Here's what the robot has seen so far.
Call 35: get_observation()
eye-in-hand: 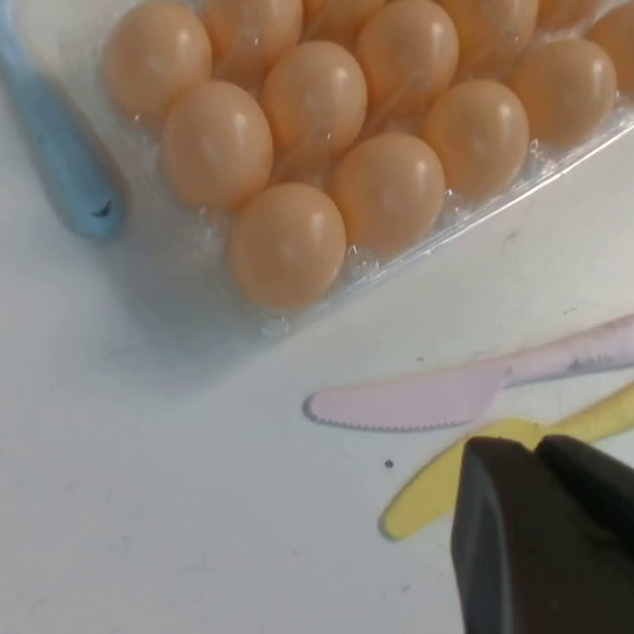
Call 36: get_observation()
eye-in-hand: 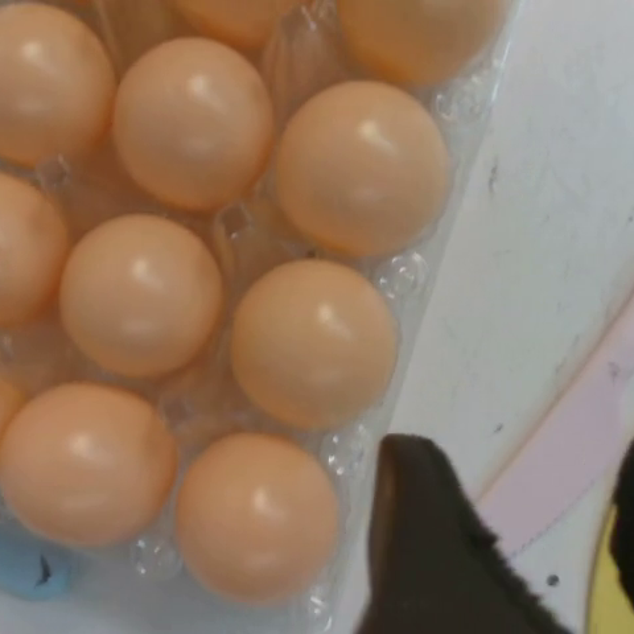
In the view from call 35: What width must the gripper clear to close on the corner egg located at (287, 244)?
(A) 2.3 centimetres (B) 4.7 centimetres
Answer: (B) 4.7 centimetres
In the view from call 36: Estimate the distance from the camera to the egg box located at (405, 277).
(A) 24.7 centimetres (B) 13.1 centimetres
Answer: (A) 24.7 centimetres
